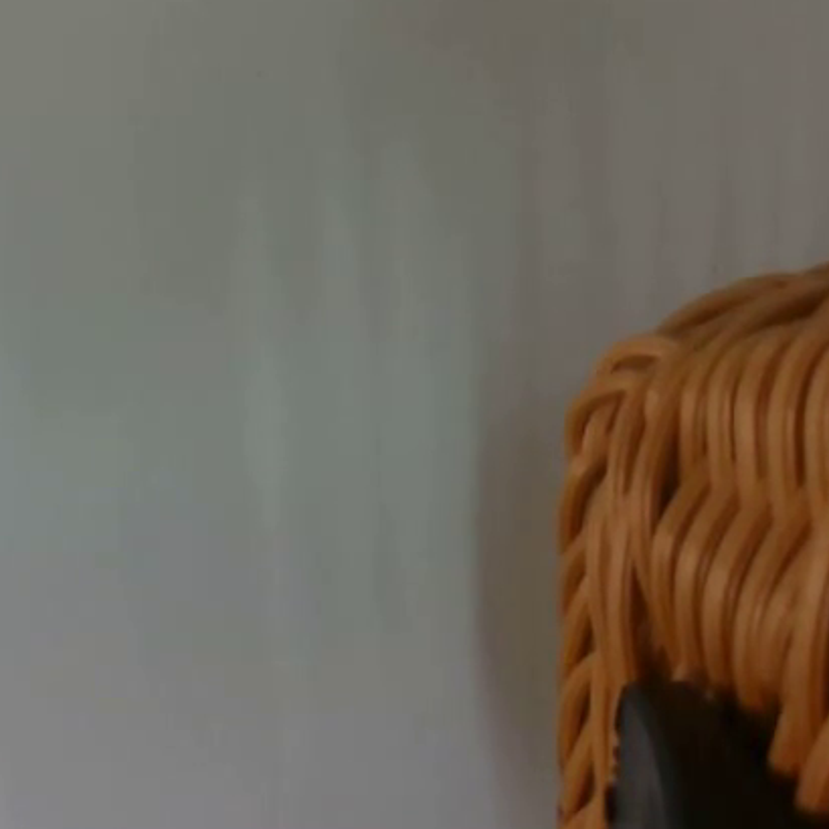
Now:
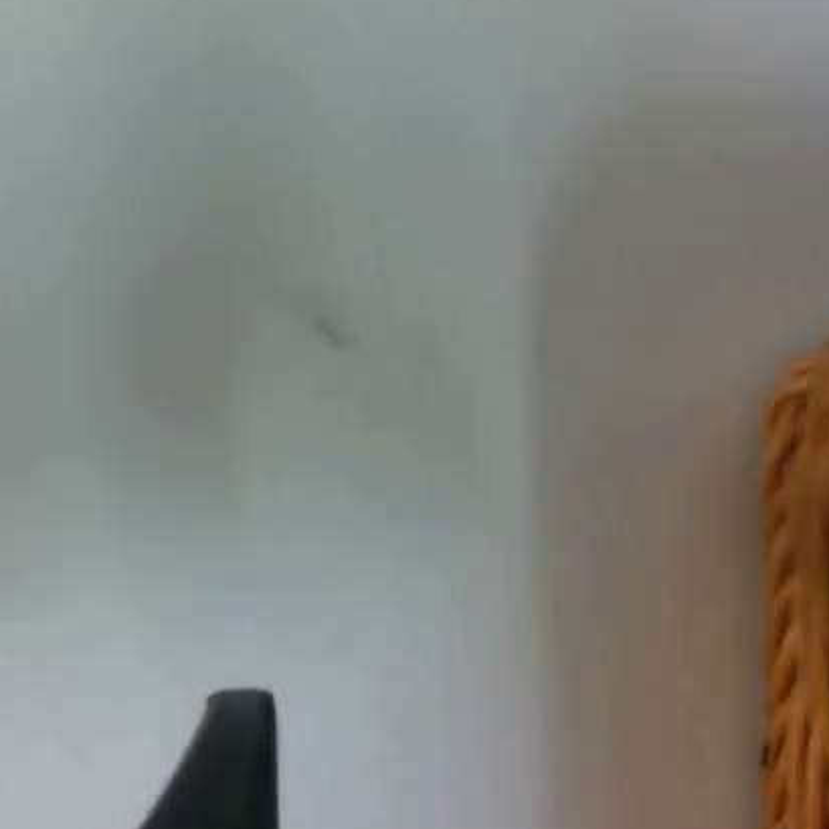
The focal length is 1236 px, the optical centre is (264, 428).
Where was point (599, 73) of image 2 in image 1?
out of view
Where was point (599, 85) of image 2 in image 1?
out of view
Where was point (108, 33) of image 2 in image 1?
out of view
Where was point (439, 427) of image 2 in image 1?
out of view
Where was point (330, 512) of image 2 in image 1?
out of view
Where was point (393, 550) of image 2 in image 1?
out of view
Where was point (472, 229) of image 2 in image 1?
out of view
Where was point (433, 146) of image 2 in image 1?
out of view
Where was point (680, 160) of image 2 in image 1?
out of view
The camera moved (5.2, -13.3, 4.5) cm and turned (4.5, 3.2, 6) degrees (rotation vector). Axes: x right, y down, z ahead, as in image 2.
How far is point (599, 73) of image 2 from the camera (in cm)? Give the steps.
In image 1: out of view, so can't triangulate
Estimated depth ≈ 18.6 cm
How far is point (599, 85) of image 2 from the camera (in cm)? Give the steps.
In image 1: out of view, so can't triangulate
Estimated depth ≈ 18.7 cm
